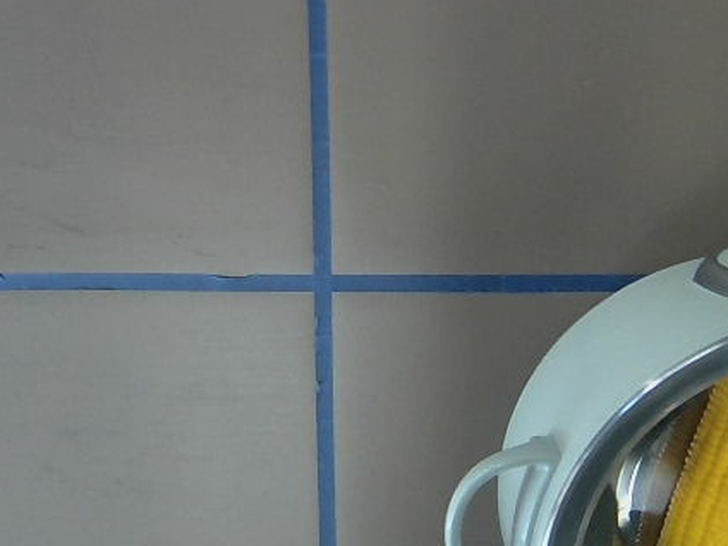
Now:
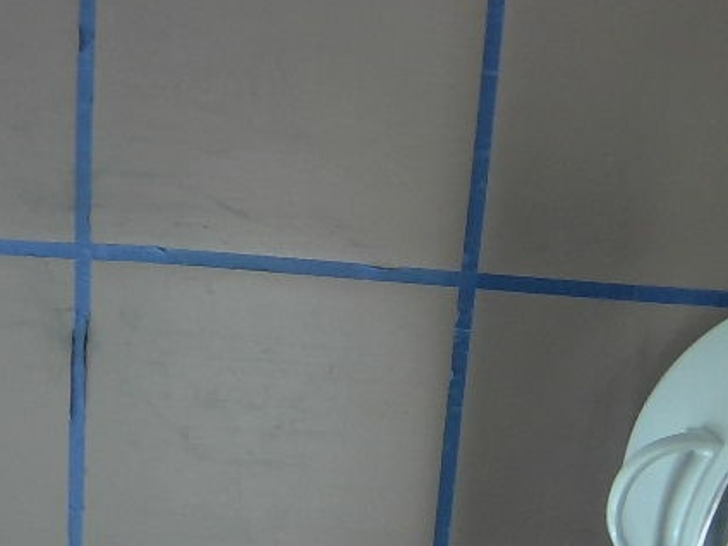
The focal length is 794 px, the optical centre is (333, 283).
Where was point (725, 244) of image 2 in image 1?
[596, 221]
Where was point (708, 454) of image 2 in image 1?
[546, 468]
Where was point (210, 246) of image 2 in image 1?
[49, 267]
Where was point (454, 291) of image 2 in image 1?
[309, 296]
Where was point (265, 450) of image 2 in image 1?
[133, 479]
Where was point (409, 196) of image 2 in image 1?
[251, 197]
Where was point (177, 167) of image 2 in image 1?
[4, 186]
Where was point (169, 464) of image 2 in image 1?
[36, 500]
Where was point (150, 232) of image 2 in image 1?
out of view
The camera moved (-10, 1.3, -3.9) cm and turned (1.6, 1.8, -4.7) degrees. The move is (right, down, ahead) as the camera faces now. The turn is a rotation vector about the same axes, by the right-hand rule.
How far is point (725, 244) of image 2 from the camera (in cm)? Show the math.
Match in image 1: (596, 221)
Lens distortion: small
Without the rotation = (596, 221) rotated by (-1.6, -1.8, 4.7) degrees = (571, 264)
Disparity in x = 571 - 725 = -154 px
Pixels from centre = 571 - 333 = 238 px
Depth = (focal length * move right - pixels from centre * move ahead) / disparity = (794 * (-10) - 238 * (-3.9)) / (-154) = (-7940 - (-928.2)) / (-154) = -7011.8 / (-154) = 45.5 cm
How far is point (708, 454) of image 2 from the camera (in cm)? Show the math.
Match in image 1: (546, 468)
Lens distortion: small
Without the rotation = (546, 468) rotated by (-1.6, -1.8, 4.7) degrees = (504, 506)
Disparity in x = 504 - 708 = -204 px
Pixels from centre = 504 - 333 = 171 px
Depth = (focal length * move right - pixels from centre * move ahead) / disparity = (794 * (-10) - 171 * (-3.9)) / (-204) = (-7940 - (-666.9)) / (-204) = -7273.1 / (-204) = 35.7 cm
